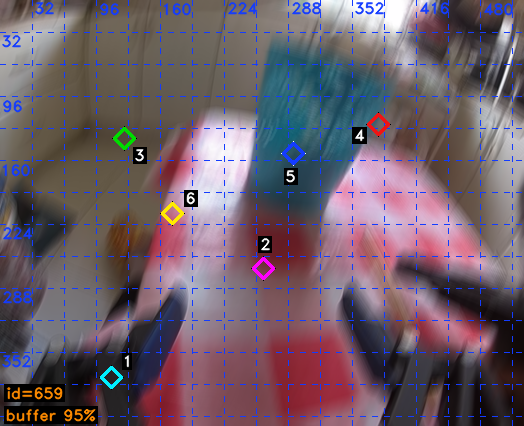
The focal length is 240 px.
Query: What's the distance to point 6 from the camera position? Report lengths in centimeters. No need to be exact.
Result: 21
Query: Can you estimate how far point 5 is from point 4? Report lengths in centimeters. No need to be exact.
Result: 74
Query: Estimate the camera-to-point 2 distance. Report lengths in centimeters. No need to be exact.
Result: 19
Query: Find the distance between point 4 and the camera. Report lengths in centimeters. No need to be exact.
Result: 77
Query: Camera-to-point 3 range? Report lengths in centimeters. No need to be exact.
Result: 115
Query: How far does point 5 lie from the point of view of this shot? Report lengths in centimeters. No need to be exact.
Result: 21
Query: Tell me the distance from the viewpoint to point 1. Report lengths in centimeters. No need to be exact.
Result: 5
